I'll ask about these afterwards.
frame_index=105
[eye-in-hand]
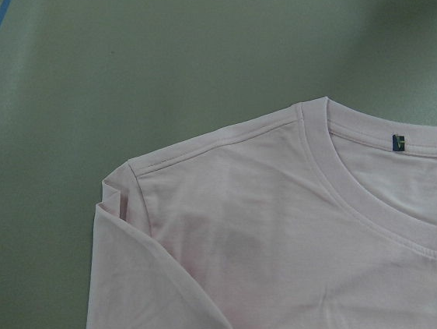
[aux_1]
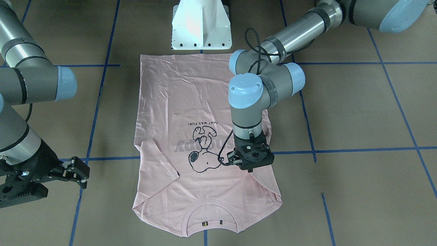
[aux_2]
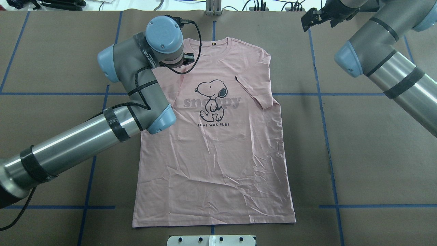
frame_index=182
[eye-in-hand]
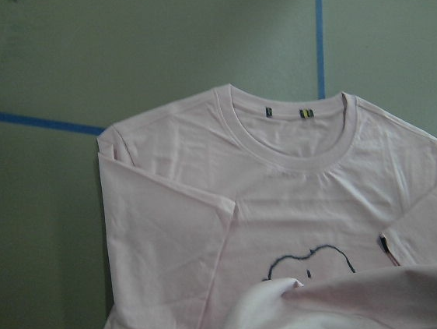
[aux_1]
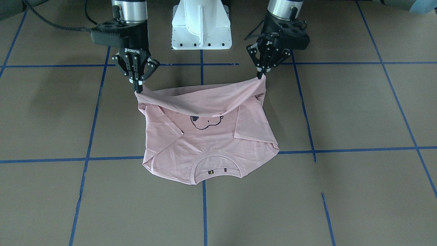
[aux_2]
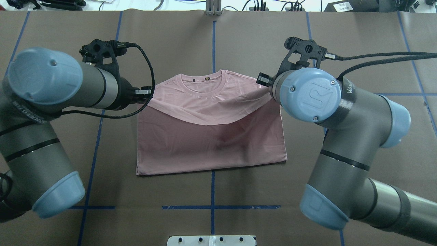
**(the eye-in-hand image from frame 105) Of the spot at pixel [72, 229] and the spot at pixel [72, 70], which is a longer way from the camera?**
The spot at pixel [72, 70].

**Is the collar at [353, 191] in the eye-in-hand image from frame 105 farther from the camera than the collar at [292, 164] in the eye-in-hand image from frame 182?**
No.

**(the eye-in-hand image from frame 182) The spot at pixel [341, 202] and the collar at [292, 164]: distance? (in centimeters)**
7.6 cm.

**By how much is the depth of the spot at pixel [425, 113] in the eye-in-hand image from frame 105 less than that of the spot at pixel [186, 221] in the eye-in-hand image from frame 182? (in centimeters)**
13.1 cm.

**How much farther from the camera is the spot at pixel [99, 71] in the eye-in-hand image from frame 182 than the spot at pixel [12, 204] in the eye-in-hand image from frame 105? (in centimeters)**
16.3 cm.

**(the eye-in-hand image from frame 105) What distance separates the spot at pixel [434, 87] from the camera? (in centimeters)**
27.3 cm.

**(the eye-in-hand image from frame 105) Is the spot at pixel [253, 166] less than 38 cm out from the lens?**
Yes.

